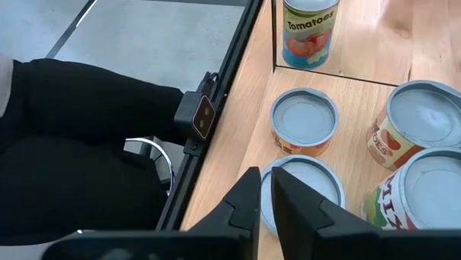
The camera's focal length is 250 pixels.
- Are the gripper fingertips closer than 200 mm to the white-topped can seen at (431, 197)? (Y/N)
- Y
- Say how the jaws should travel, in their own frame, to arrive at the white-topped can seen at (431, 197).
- 104 mm right; 31 mm down; 31 mm forward
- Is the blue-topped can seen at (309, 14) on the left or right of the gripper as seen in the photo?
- Right
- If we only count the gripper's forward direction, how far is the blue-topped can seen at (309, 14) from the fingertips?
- 208 mm
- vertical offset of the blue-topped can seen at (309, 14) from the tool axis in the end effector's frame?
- 87 mm up
